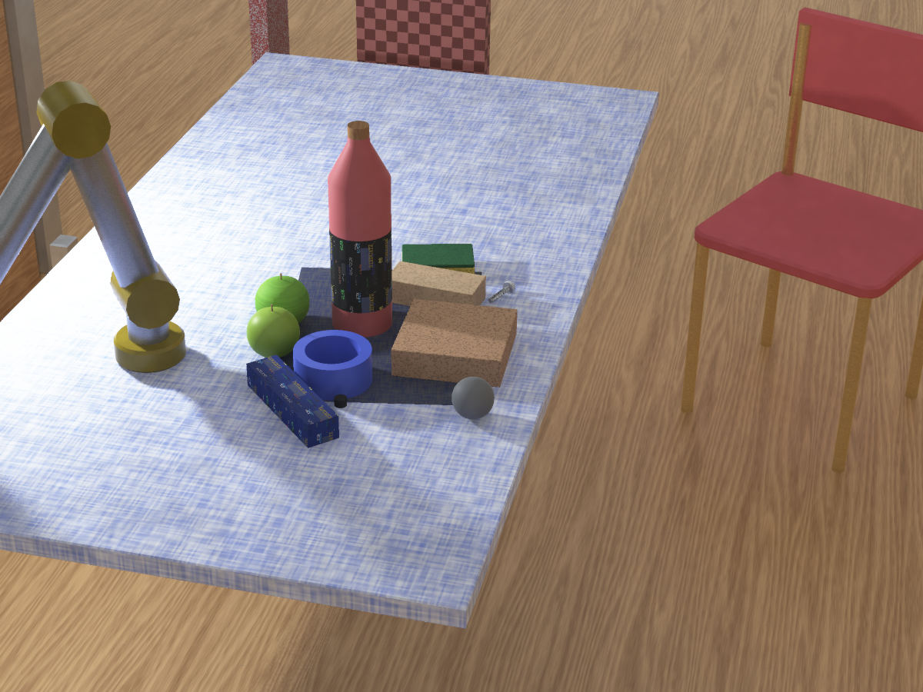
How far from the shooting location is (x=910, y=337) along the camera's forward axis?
4060 millimetres

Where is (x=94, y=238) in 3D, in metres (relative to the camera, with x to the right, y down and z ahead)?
(-0.586, -0.172, 2.619)

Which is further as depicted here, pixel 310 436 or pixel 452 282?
pixel 452 282

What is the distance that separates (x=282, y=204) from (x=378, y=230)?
0.495 meters

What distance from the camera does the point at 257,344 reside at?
2275 millimetres

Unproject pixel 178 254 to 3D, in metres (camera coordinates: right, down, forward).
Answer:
(-0.446, -0.143, 2.575)

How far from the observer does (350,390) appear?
2.214 m

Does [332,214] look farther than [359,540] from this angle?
Yes

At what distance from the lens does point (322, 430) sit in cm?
211.4

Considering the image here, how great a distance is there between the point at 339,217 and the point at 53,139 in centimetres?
41.6

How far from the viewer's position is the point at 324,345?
2.274m

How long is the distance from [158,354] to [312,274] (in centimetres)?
34.9

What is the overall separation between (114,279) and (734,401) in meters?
1.912

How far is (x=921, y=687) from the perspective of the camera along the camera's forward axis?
2.971 meters

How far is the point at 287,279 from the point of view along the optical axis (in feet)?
7.731

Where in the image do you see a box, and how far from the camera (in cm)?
(435, 284), 241.9 cm

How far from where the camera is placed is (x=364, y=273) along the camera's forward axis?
230.8 cm
